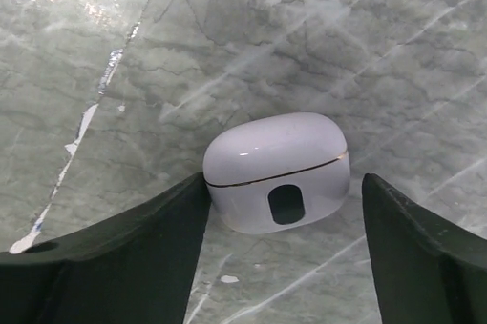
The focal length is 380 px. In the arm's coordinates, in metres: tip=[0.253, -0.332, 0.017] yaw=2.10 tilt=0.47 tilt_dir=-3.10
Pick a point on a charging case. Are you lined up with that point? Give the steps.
Charging case: at (277, 171)
Spot straight below the gripper: (284, 179)
Gap right in the picture: about -0.005 m
Gap up in the picture: about 0.015 m
Picture right, in the arm's axes = (cos(yaw), sin(yaw)) = (cos(2.10), sin(2.10)) = (-0.505, 0.863)
Picture up, in the arm's axes = (-sin(yaw), cos(yaw)) = (-0.863, -0.505)
Move = gap right * picture right + gap up * picture up = -0.005 * (-0.505, 0.863) + 0.015 * (-0.863, -0.505) = (-0.010, -0.012) m
Target = tip + move = (0.253, -0.332) + (-0.010, -0.012) = (0.243, -0.344) m
Distance to move = sqrt((-0.010)^2 + (-0.012)^2) = 0.016 m
Lined up (within 0.02 m)? 0.016 < 0.02, so yes
